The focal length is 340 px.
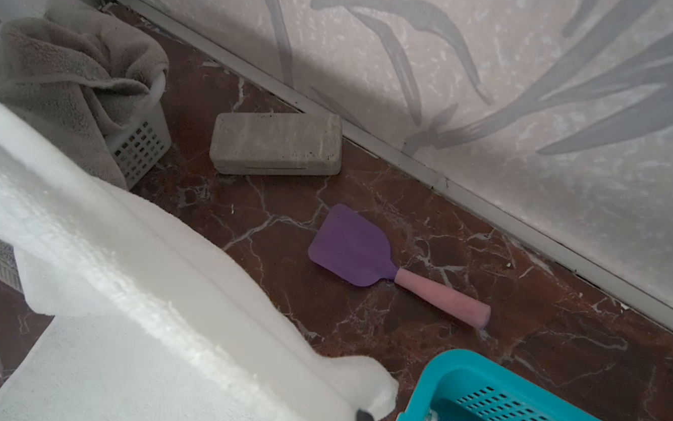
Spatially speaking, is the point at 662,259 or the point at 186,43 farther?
the point at 186,43

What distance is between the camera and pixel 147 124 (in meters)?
0.403

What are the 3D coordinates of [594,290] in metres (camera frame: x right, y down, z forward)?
(0.287, 0.084, 0.366)

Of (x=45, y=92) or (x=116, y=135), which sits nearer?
(x=45, y=92)

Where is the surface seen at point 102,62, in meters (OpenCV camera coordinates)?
(-0.249, -0.146, 0.381)

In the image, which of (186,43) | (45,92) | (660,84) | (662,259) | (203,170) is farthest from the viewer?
(186,43)

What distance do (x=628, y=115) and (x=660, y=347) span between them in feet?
0.802

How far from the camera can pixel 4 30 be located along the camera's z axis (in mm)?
300

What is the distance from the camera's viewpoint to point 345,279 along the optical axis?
0.375 meters

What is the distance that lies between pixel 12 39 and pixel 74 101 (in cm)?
5.6

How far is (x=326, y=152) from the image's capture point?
41.6cm

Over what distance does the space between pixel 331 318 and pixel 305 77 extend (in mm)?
309

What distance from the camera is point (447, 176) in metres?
0.447

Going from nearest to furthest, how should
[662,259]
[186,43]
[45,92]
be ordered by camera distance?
1. [45,92]
2. [662,259]
3. [186,43]

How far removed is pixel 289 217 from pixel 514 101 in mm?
269

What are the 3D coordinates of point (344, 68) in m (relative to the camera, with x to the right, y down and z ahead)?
(0.011, -0.160, 0.428)

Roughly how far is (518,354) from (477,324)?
0.203ft

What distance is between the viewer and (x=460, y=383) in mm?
278

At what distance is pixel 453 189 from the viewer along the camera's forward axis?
438 millimetres

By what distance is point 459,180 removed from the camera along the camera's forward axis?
0.442m

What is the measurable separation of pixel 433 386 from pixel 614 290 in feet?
0.885

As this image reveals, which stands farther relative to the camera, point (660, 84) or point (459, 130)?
point (459, 130)

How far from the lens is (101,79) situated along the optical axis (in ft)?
1.116
